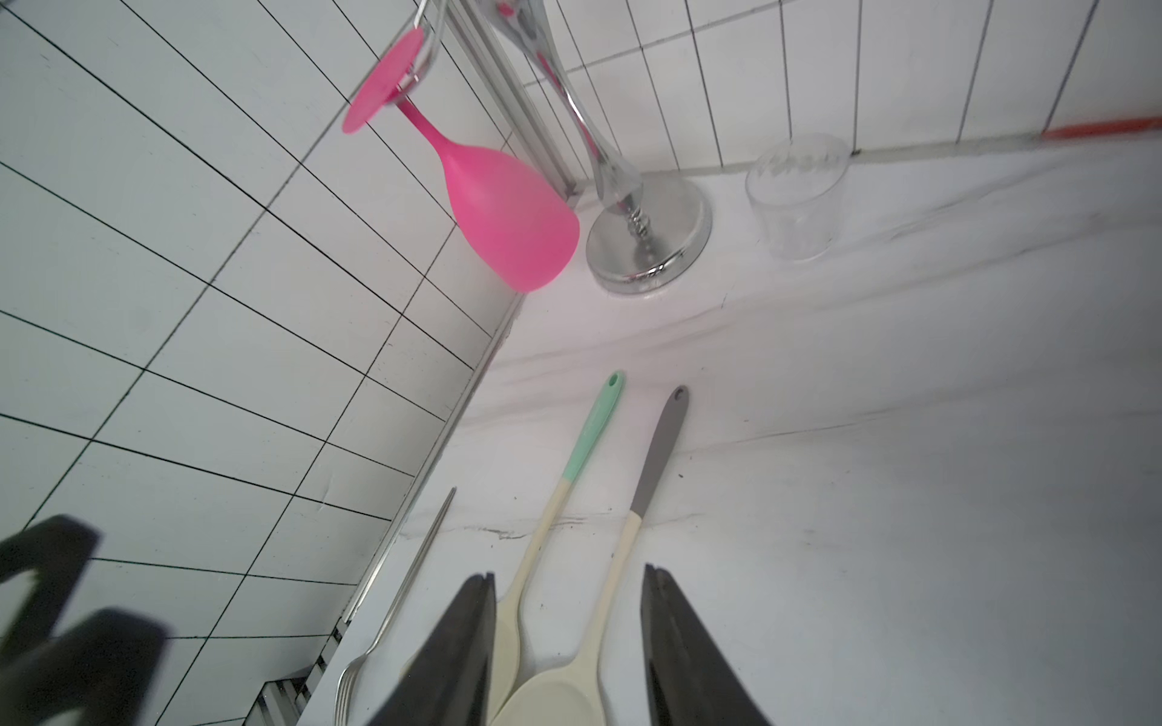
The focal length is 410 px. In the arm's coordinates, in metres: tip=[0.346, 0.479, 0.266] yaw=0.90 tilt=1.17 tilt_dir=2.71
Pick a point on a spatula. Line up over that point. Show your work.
Spatula: pixel (558, 699)
Where the gripper would land: (746, 660)
Gap right in the image ≈ -0.142 m
Gap up in the image ≈ -0.021 m
Image right, in the arm's axes = (cos(yaw), sin(yaw)) = (cos(0.90), sin(0.90)) = (0.622, 0.783)
Image up, in the arm's axes = (-sin(yaw), cos(yaw)) = (-0.783, 0.622)
Move = gap right * image right + gap up * image up = -0.142 * (0.622, 0.783) + (-0.021) * (-0.783, 0.622) = (-0.072, -0.124) m
Goal = tip + move = (0.346, 0.479) + (-0.072, -0.124) = (0.274, 0.355) m
Distance to move = sqrt((-0.072)^2 + (-0.124)^2) = 0.143 m
Lined up to begin with (within 0.02 m)? 0.143 >= 0.02, so no
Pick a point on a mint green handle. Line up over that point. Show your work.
Mint green handle: pixel (610, 391)
Where the gripper would land: (746, 660)
Gap right in the image ≈ -0.076 m
Gap up in the image ≈ 0.210 m
Image right, in the arm's axes = (cos(yaw), sin(yaw)) = (cos(0.90), sin(0.90)) = (0.622, 0.783)
Image up, in the arm's axes = (-sin(yaw), cos(yaw)) = (-0.783, 0.622)
Move = gap right * image right + gap up * image up = -0.076 * (0.622, 0.783) + 0.210 * (-0.783, 0.622) = (-0.212, 0.071) m
Goal = tip + move = (0.346, 0.479) + (-0.212, 0.071) = (0.134, 0.550) m
Distance to move = sqrt((-0.212)^2 + 0.071^2) = 0.224 m
Lined up to begin with (within 0.02 m)? 0.224 >= 0.02, so no
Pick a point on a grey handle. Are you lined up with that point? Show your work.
Grey handle: pixel (672, 417)
Where the gripper would land: (746, 660)
Gap right in the image ≈ -0.021 m
Gap up in the image ≈ 0.170 m
Image right, in the arm's axes = (cos(yaw), sin(yaw)) = (cos(0.90), sin(0.90)) = (0.622, 0.783)
Image up, in the arm's axes = (-sin(yaw), cos(yaw)) = (-0.783, 0.622)
Move = gap right * image right + gap up * image up = -0.021 * (0.622, 0.783) + 0.170 * (-0.783, 0.622) = (-0.146, 0.089) m
Goal = tip + move = (0.346, 0.479) + (-0.146, 0.089) = (0.200, 0.568) m
Distance to move = sqrt((-0.146)^2 + 0.089^2) = 0.171 m
Lined up (within 0.02 m)? 0.171 >= 0.02, so no
